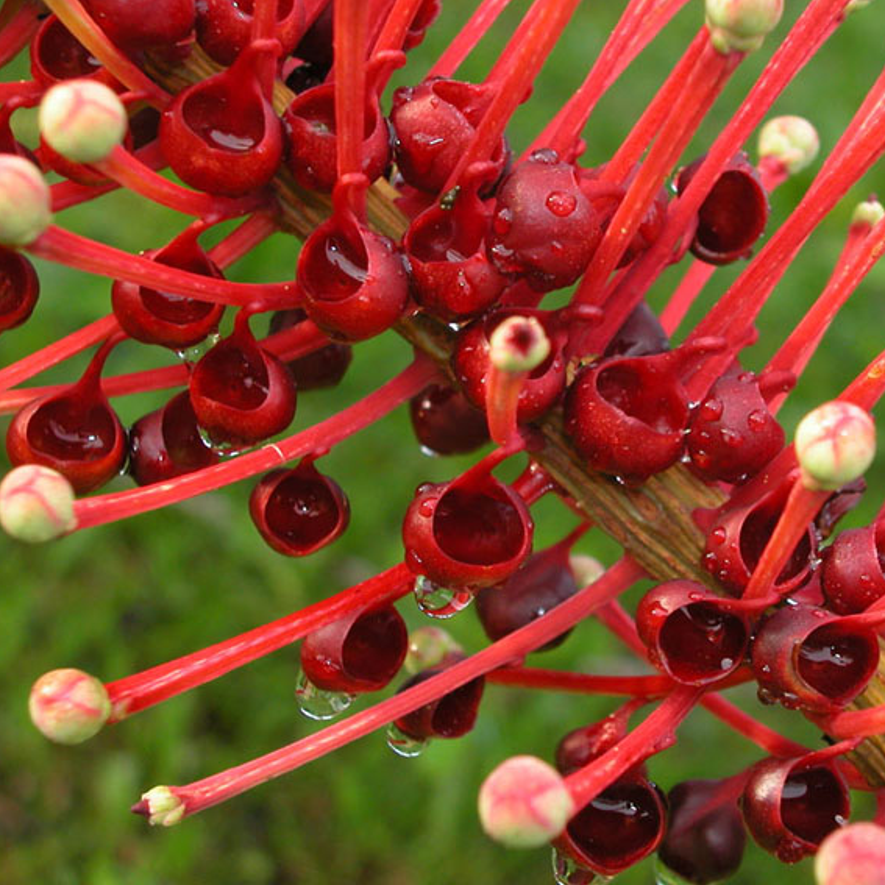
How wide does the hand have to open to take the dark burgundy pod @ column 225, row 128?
Roughly 1.0 cm
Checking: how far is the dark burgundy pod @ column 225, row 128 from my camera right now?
Roughly 20.8 cm
